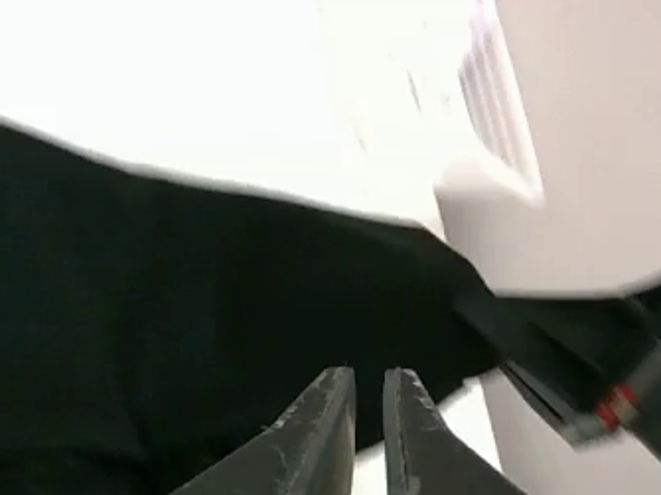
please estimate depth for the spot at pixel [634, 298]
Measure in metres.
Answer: That's 0.354 m.
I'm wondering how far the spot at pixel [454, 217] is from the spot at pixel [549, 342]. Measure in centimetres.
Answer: Approximately 51.5 cm.
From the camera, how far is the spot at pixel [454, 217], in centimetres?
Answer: It's roughly 86.3 cm from the lens.
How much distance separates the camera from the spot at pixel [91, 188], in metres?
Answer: 0.362 m.
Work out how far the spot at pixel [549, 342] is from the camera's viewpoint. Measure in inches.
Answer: Around 14.0 in.
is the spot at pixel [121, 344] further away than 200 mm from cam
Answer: Yes
